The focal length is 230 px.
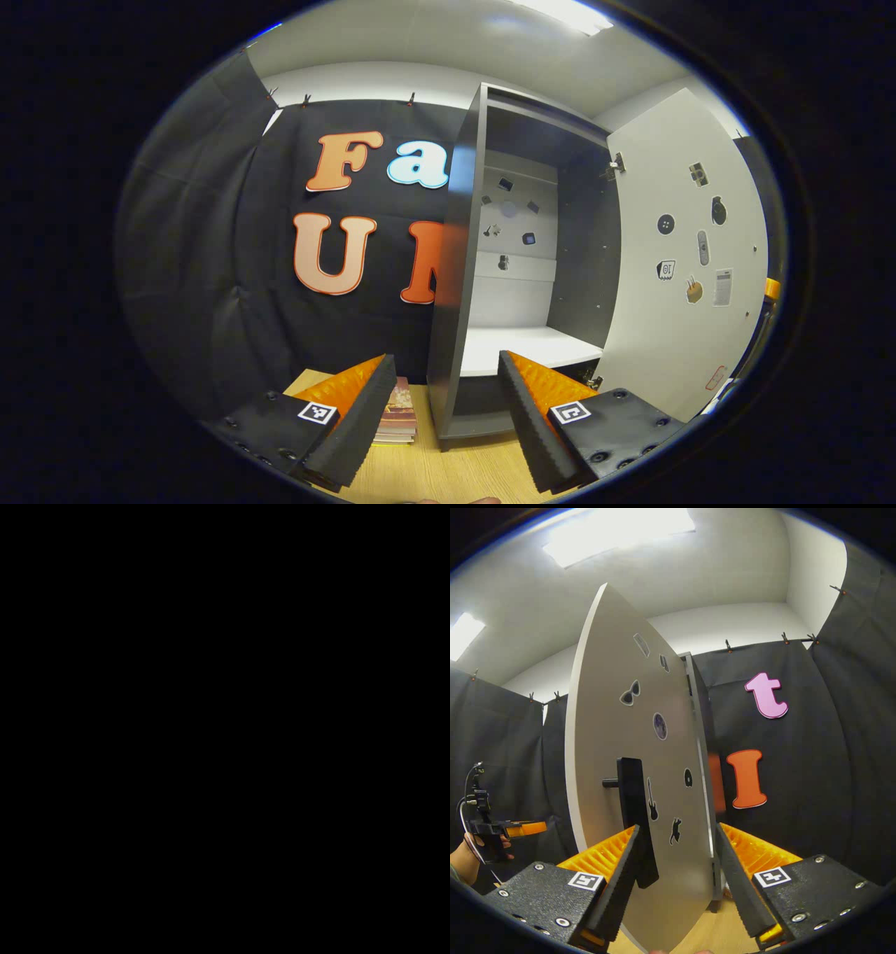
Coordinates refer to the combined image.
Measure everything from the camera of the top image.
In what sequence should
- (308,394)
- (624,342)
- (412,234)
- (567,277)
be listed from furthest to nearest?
1. (412,234)
2. (567,277)
3. (624,342)
4. (308,394)

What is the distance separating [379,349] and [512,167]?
85.5cm

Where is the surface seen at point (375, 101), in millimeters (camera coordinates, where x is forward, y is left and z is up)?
(789, 333, 827)

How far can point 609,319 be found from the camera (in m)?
0.401

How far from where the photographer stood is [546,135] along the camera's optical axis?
18.60 inches

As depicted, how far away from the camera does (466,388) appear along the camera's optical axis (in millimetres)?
542

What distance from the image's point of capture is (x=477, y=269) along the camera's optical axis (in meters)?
0.612

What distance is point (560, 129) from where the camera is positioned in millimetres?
427

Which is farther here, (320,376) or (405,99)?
(405,99)

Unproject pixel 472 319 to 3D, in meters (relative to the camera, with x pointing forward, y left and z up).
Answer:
(0.618, -0.077, -0.215)

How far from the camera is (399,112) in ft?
2.625

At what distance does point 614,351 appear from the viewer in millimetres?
347

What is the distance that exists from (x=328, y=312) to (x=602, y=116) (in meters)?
2.412

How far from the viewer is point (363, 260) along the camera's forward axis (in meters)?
0.718

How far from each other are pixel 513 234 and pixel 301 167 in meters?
0.845

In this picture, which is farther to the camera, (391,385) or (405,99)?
(405,99)

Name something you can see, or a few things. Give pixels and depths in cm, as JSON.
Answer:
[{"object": "cabinet", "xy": [461, 281], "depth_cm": 35.1}]

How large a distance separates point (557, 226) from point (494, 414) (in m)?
0.661
